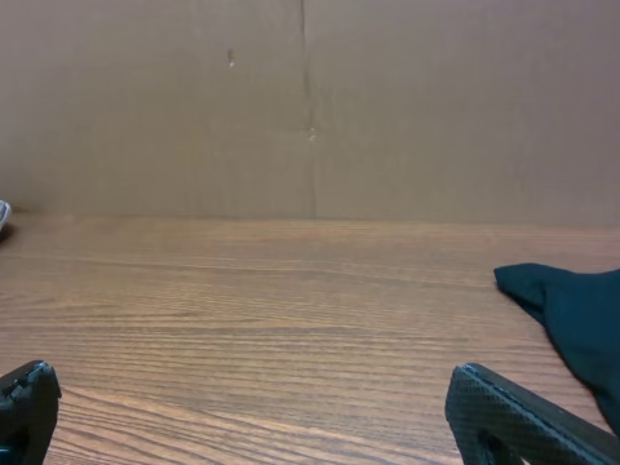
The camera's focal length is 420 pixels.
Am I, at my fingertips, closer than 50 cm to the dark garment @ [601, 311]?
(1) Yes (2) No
(1) Yes
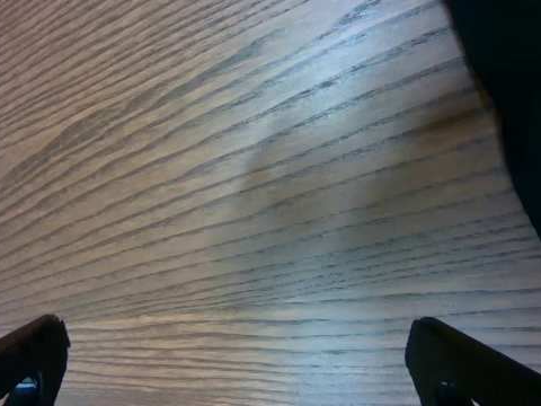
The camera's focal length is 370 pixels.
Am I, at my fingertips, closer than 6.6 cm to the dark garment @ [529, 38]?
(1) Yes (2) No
(2) No
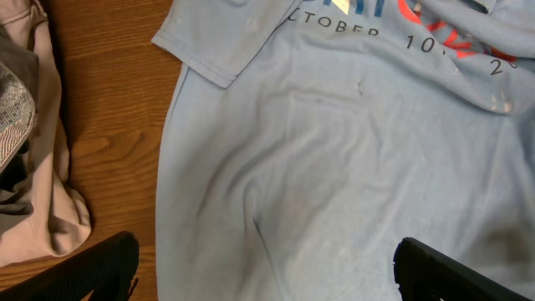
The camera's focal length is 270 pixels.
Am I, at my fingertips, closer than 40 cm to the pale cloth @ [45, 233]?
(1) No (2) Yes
(2) Yes
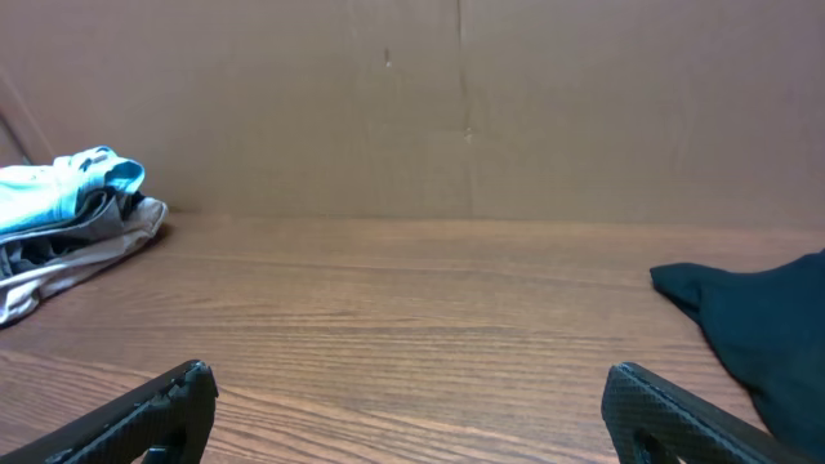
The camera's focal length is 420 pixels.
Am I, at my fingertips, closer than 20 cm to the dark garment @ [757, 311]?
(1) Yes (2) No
(2) No
